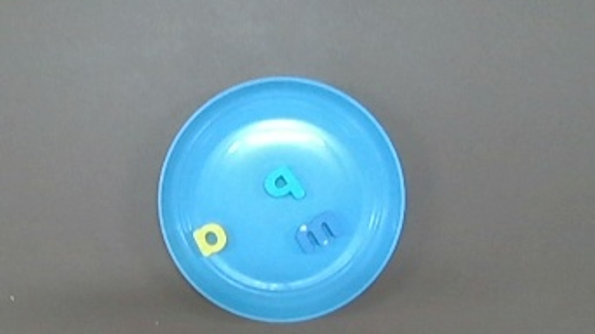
**Quick check: width of the blue plate located at (282, 199)? No need to be exact.**
The real width of the blue plate located at (282, 199) is roughly 20 cm.

